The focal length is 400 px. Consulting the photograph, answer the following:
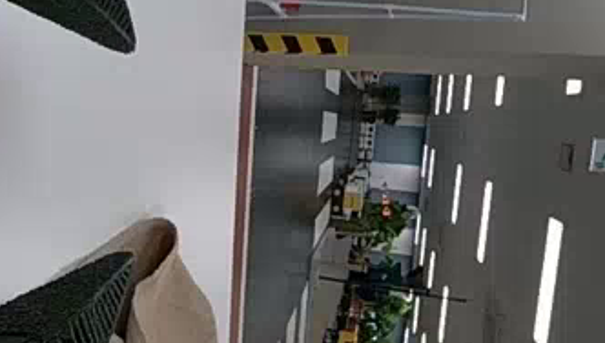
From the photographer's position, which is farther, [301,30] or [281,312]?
[281,312]

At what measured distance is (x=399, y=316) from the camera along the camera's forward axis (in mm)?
11893

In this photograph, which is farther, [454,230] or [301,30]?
[454,230]

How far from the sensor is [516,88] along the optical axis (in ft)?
17.418

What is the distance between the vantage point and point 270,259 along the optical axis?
159.83 inches

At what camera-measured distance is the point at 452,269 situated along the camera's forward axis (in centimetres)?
804.6

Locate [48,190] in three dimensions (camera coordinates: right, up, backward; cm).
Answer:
(-17.8, -1.3, -27.1)

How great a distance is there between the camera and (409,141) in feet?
41.888

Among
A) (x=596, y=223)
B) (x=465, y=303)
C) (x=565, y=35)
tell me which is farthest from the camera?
(x=465, y=303)

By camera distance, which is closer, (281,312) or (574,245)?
(574,245)

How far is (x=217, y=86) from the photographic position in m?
0.525

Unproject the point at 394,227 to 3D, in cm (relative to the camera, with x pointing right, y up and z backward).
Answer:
(214.0, -128.5, -933.1)

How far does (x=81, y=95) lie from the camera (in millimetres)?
291

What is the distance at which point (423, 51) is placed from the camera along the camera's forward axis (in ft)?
6.514

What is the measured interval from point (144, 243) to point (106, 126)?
0.117m

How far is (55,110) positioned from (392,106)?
45.135ft

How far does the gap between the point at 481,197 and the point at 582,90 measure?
10.638 feet

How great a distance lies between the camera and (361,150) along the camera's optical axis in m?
13.194

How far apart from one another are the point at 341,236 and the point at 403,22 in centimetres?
811.1

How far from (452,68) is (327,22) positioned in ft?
2.860

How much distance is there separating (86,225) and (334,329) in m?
9.846

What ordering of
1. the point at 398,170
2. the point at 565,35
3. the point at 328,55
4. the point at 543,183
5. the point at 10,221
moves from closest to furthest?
the point at 10,221
the point at 565,35
the point at 328,55
the point at 543,183
the point at 398,170

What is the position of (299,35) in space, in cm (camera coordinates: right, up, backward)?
(-1.5, 73.2, -209.1)
